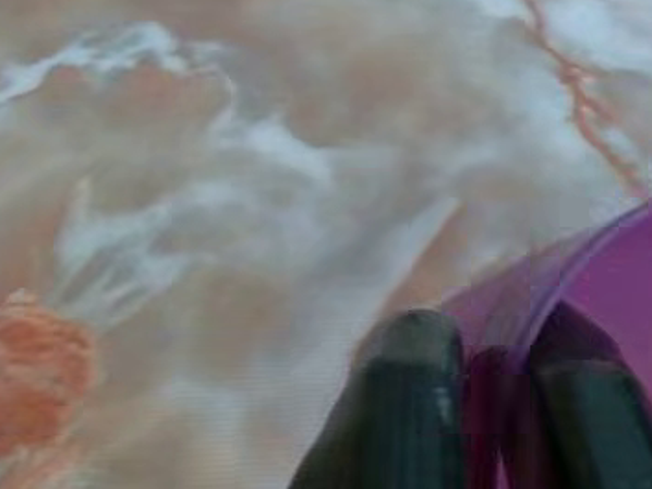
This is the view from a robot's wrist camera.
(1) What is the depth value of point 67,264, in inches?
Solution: Estimated at 8.0 inches.
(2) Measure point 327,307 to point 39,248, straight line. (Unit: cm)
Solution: Looks like 7.8 centimeters.
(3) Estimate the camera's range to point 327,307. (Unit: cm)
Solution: Maybe 19.1 centimeters.
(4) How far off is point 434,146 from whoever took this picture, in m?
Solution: Somewhere near 0.209 meters.
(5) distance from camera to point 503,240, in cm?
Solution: Somewhere near 19.4 centimeters.
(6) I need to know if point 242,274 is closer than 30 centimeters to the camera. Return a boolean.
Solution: true
